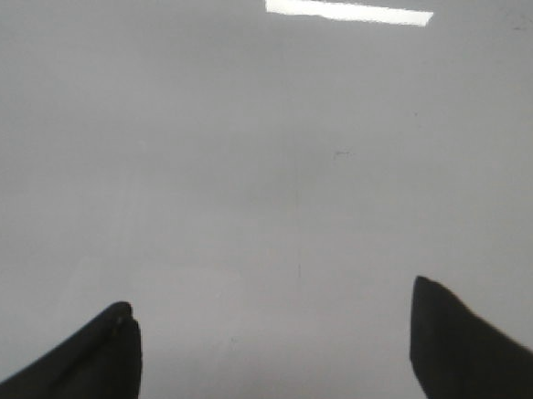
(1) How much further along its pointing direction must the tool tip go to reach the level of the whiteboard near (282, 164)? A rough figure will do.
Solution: 0.21 m.
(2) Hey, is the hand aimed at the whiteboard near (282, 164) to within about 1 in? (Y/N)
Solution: Y.
